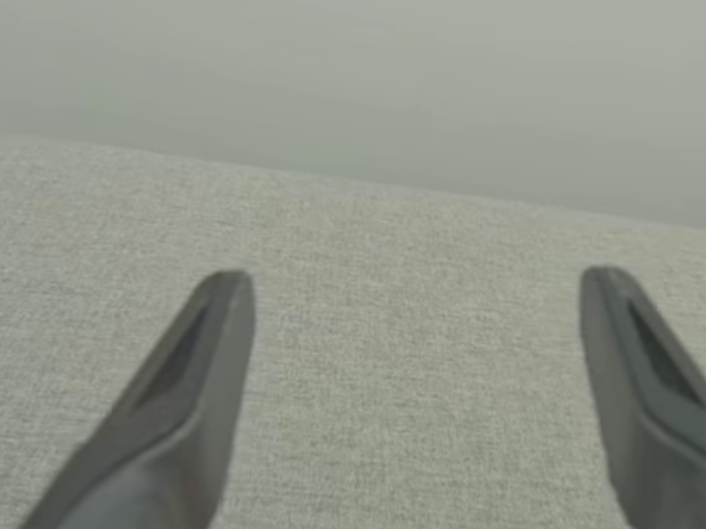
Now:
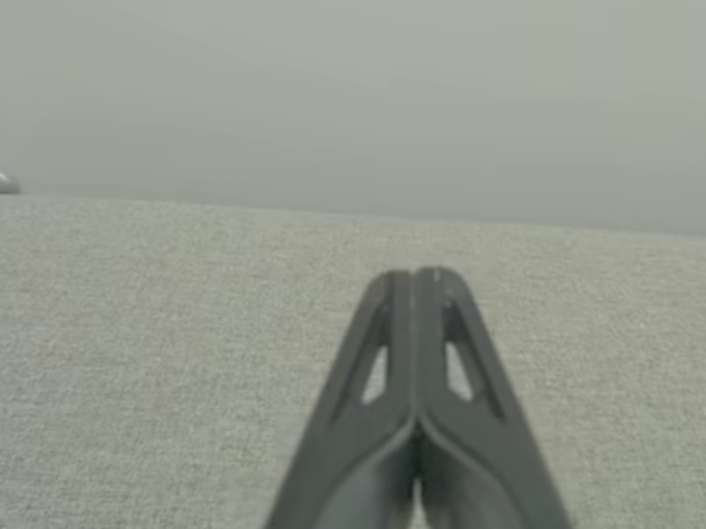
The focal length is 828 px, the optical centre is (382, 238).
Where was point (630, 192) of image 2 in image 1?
[590, 183]
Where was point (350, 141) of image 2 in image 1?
[317, 111]
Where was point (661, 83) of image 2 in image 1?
[627, 76]
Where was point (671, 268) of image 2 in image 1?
[633, 246]
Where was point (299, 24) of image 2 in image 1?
out of view
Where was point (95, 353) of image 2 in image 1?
[54, 282]
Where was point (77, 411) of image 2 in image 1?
[33, 336]
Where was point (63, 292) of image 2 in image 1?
[22, 222]
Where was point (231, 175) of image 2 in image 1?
[193, 137]
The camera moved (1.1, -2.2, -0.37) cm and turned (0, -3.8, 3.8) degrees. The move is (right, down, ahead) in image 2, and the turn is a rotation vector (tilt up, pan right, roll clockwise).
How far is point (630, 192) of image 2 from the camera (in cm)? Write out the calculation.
In image 1: (590, 183)
Lens distortion: small
With the camera's turn undone = (590, 183) rotated by (0, 3.8, -3.8) degrees = (645, 166)
Parallax in y = 166 - 192 = -26 px
Pixels from centre = 166 - 238 = -72 px
Depth = (focal length · move down - pixels from centre · move ahead) / parallax = (828 · (-2.2) - (-72) · (-0.37)) / (-26) = (-1821.6 - 26.64) / (-26) = -1848.24 / (-26) = 71.1 cm
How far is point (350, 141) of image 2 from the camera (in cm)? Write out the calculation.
In image 1: (317, 111)
Lens distortion: small
With the camera's turn undone = (317, 111) rotated by (0, 3.8, -3.8) degrees = (364, 114)
Parallax in y = 114 - 141 = -27 px
Pixels from centre = 114 - 238 = -124 px
Depth = (focal length · move down - pixels from centre · move ahead) / parallax = (828 · (-2.2) - (-124) · (-0.37)) / (-27) = (-1821.6 - 45.88) / (-27) = -1867.48 / (-27) = 69.2 cm
